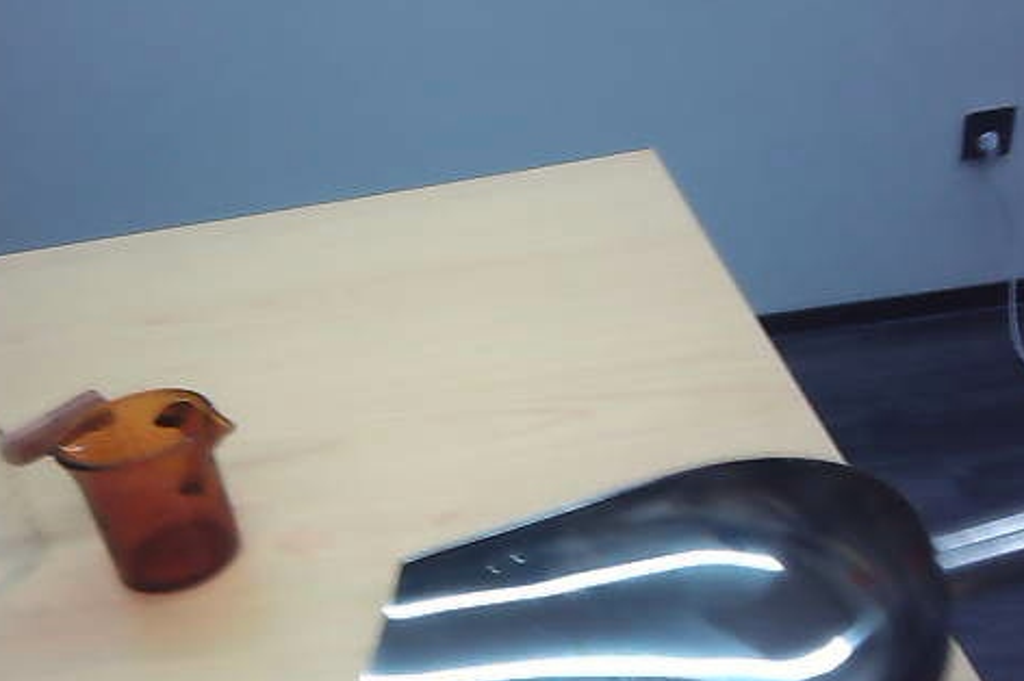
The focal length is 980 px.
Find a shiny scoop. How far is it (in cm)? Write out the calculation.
Pixel: (662, 621)
Opposite edges: (389, 602), (949, 645)
Span in pixels = √((949 − 389)² + (645 − 602)²) = 562 px
Actual span ≈ 16.3 cm
Depth = focal length × actual span / span in pixels = 980 × 16.3 / 562 = 28.4 cm
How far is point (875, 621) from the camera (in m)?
0.258
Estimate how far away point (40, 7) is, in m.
1.588
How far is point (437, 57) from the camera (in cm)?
168.6
